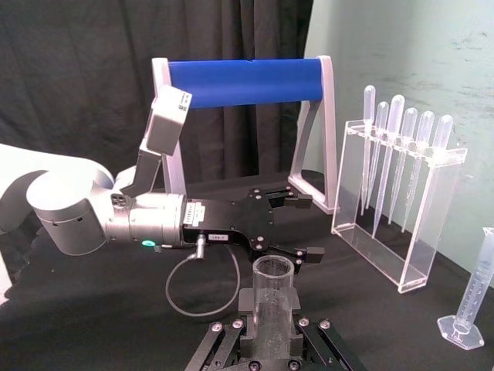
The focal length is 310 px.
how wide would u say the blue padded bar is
6.7 centimeters.
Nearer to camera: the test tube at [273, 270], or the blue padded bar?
The test tube.
